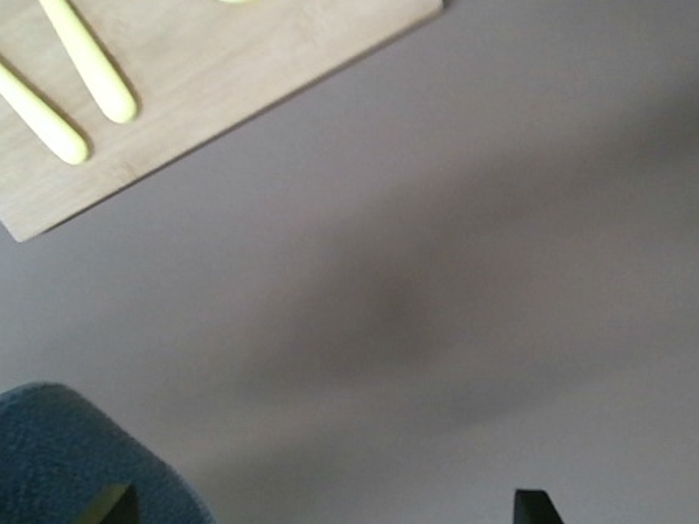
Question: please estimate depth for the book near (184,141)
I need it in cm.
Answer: not in view

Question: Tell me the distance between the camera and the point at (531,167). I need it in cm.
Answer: 37.5cm

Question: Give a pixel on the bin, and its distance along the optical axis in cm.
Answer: bin not visible

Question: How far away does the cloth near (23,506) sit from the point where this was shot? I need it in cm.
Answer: 17.0cm

